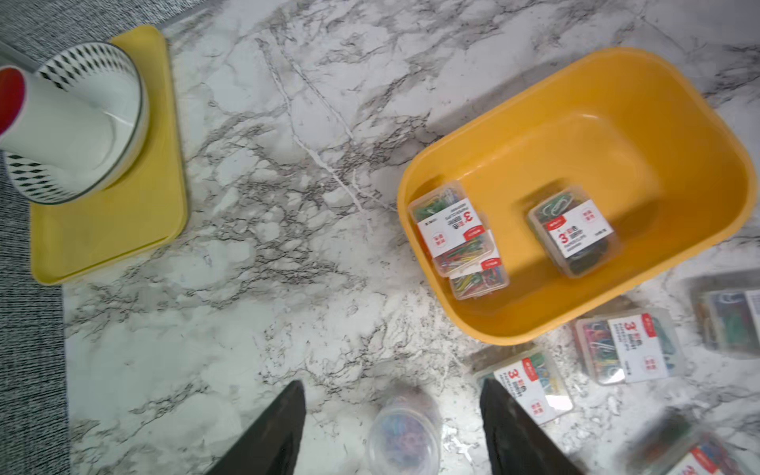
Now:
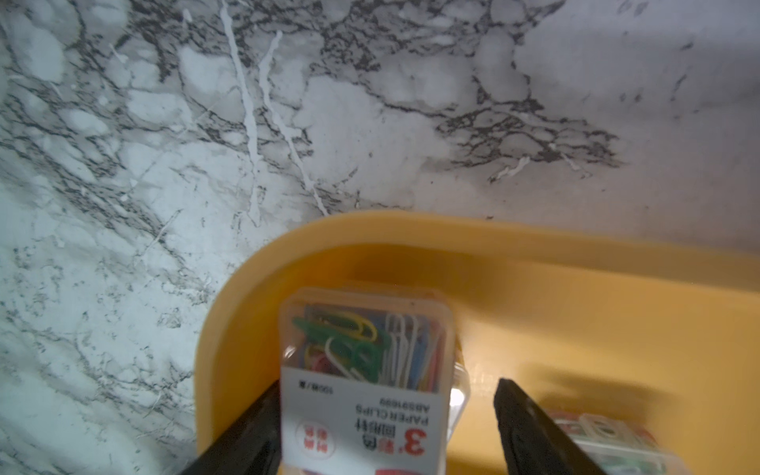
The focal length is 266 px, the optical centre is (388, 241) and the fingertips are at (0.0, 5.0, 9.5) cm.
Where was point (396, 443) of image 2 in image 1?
[463, 221]
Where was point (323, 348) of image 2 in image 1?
[423, 212]
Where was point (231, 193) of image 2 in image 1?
[358, 229]
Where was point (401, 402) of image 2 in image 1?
[457, 207]
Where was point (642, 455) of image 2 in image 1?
[561, 192]
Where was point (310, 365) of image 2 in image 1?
[425, 218]
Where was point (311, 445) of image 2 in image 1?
[439, 243]
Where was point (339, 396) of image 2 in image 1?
[439, 219]
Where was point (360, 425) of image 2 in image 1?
[449, 223]
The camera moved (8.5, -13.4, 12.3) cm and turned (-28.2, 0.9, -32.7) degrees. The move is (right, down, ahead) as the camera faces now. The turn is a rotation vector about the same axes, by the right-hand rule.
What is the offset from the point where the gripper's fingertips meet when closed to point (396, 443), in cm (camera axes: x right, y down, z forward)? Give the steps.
In image 1: (463, 221)
Lens distortion: small
Corrected for the turn = (463, 221) rotated by (28.2, -0.9, 32.7) degrees = (506, 133)
Shift in y = 133 − 443 = -310 px
Pixels from centre = 133 − 241 = -108 px
Depth = (focal length × move down − pixels from centre × move ahead) ÷ shift = (266 × (-13.4) − (-108) × 12.3) ÷ (-310) = (-3564.4 − (-1328.4)) ÷ (-310) = -2236 ÷ (-310) = 7.2 cm
Right of the camera ≈ 0.2 cm
Down from the camera ≈ 5.1 cm
From the fingertips = (right, down, depth) − fingertips = (0.2, 5.1, 7.2) − (0.0, 5.0, 9.5) = (0.2, 0.1, -2.3) cm
If I closed now, would that point be between the fingertips? yes
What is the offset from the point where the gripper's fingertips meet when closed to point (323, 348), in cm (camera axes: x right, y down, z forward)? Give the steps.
In image 1: (423, 212)
Lens distortion: small
Corrected for the turn = (423, 212) rotated by (28.2, -0.9, 32.7) degrees = (477, 97)
Shift in y = 97 − 348 = -251 px
Pixels from centre = 97 − 241 = -144 px
Depth = (focal length × move down − pixels from centre × move ahead) ÷ shift = (266 × (-13.4) − (-144) × 12.3) ÷ (-251) = (-3564.4 − (-1771.2)) ÷ (-251) = -1793.2 ÷ (-251) = 7.1 cm
Right of the camera ≈ -1.8 cm
Down from the camera ≈ 2.7 cm
From the fingertips = (right, down, depth) − fingertips = (-1.8, 2.7, 7.1) − (0.0, 5.0, 9.5) = (-1.8, -2.3, -2.4) cm
If I closed now, would that point be between the fingertips? no
